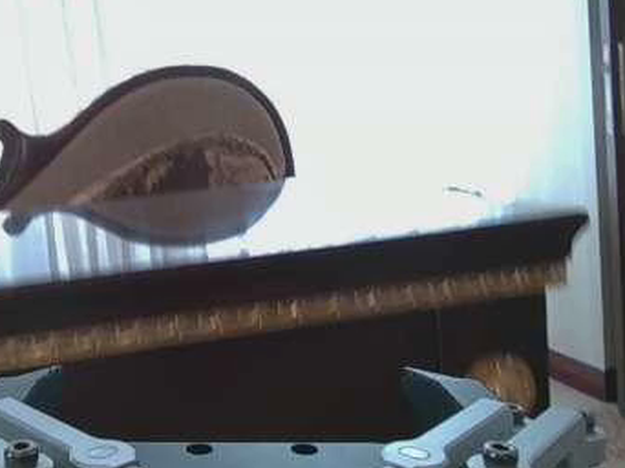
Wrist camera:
Based on this photo, what's the distance between pixel (143, 61) and pixel (105, 31)?
a) 17 cm
b) 75 cm
c) 35 cm
a

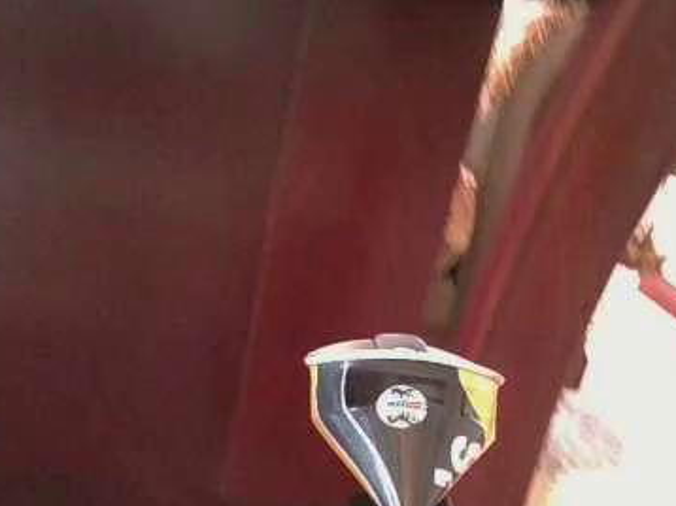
Based on this photo, what's the distance between pixel (656, 404) and pixel (46, 335)?
a) 36 cm
b) 19 cm
c) 67 cm
d) 123 cm
d

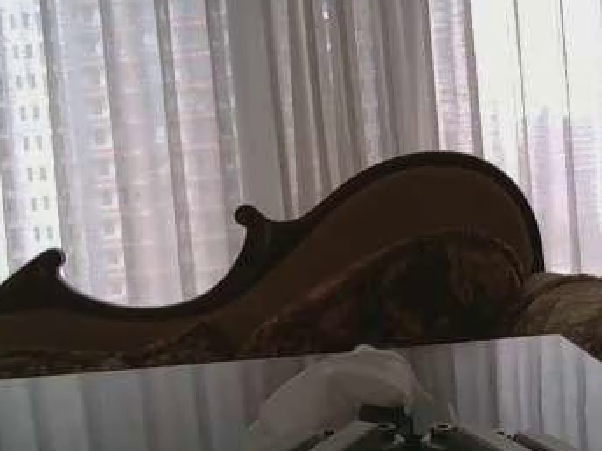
Based on this photo, what's the distance between pixel (415, 291) and pixel (480, 35)?
a) 475 cm
b) 244 cm
c) 126 cm
c

